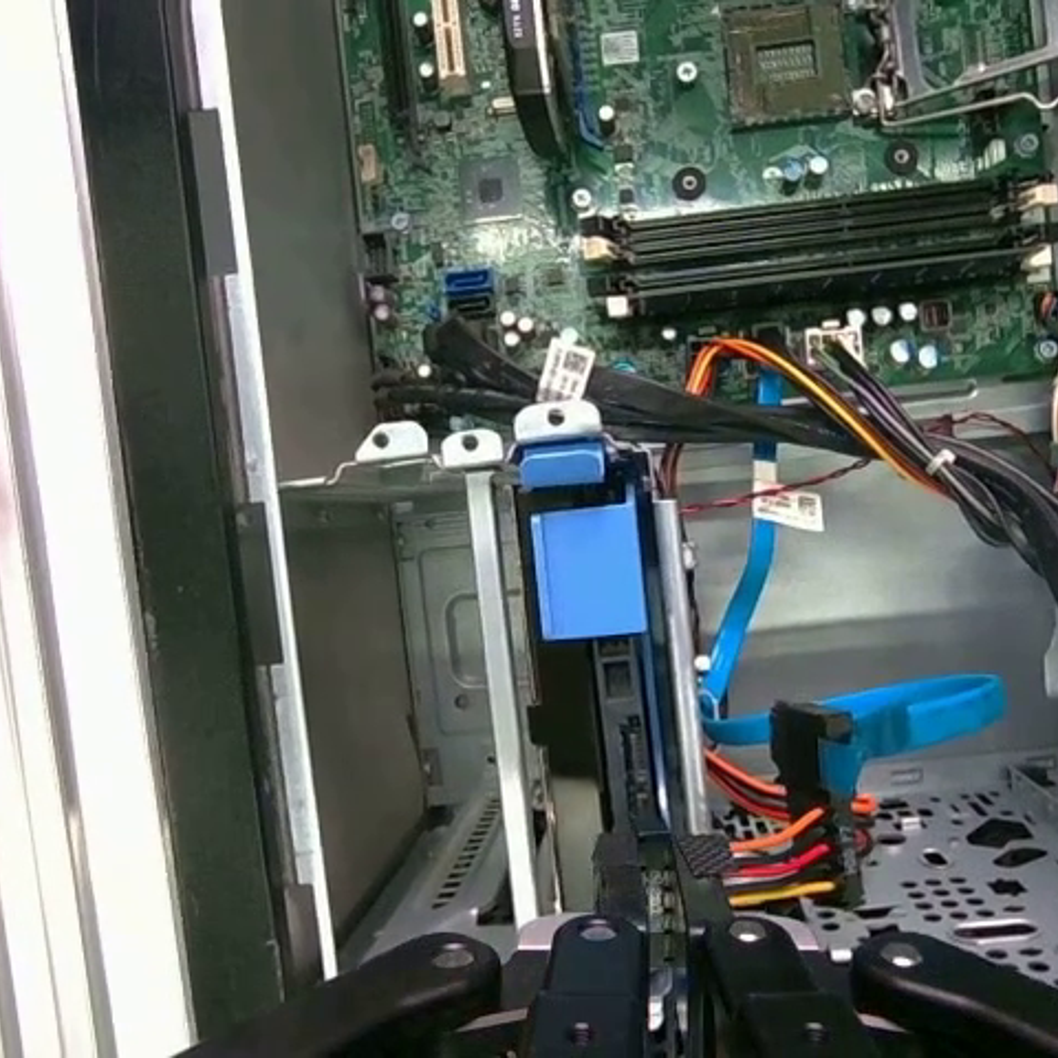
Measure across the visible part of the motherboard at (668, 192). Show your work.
Actual size: about 24.0 cm
Edge pixels: (360, 192), (1054, 192)
Size in pixels = 1054 - 360 = 694 px
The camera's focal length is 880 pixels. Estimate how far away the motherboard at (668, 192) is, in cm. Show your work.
Depth = focal length * actual size / size in pixels = 880 * 24.0 / 694 = 30.4 cm
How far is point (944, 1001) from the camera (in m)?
0.100
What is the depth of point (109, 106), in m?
0.162
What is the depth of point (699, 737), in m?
0.189
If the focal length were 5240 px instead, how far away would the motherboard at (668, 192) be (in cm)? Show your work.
Depth = focal length * actual size / size in pixels = 5240 * 24.0 / 694 = 181.2 cm
